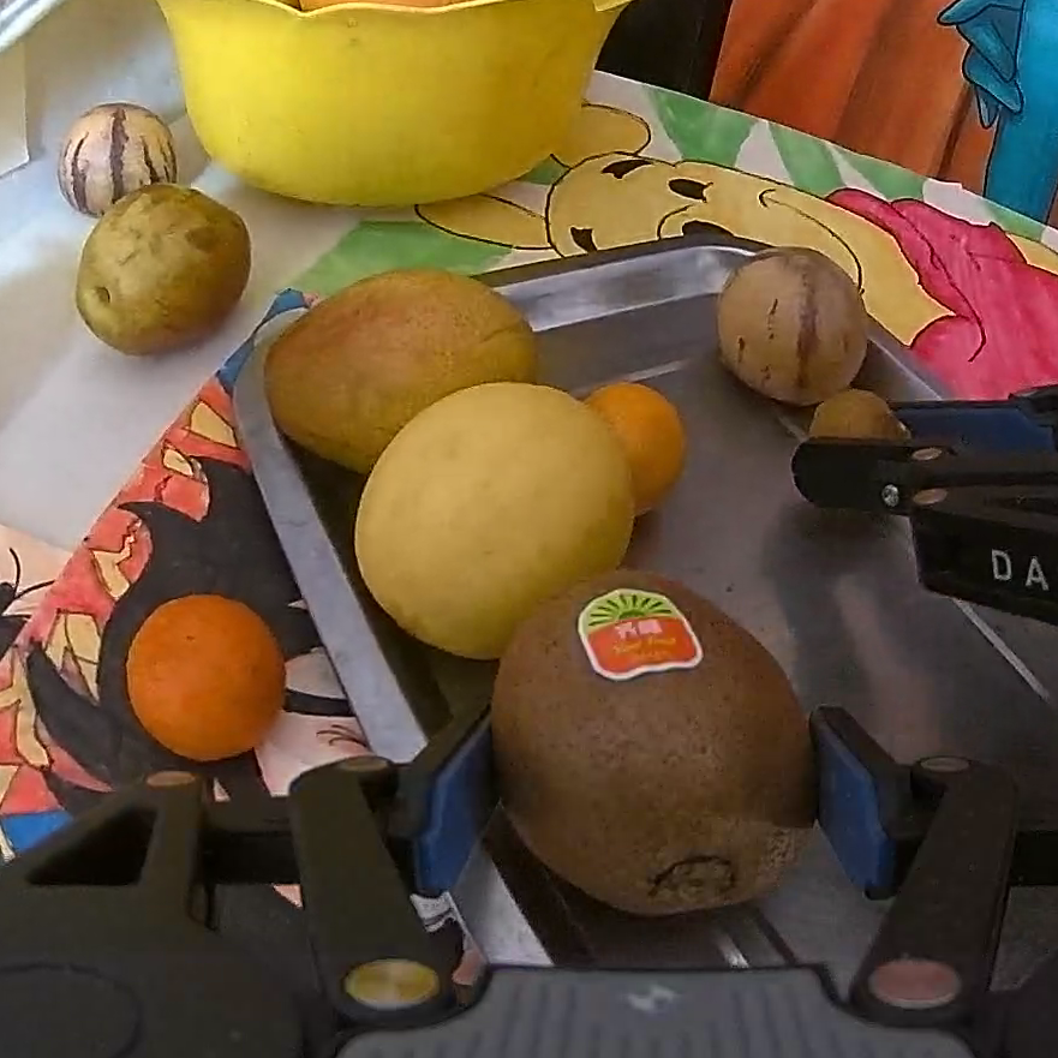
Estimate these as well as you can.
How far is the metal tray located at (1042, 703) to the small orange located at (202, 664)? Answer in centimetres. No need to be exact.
About 20 cm.
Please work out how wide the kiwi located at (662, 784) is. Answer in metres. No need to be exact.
About 0.05 m.
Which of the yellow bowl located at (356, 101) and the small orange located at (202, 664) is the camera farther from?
The yellow bowl.
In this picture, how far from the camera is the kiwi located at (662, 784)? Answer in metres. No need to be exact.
About 0.12 m.
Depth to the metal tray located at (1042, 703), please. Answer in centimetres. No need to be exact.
About 21 cm.
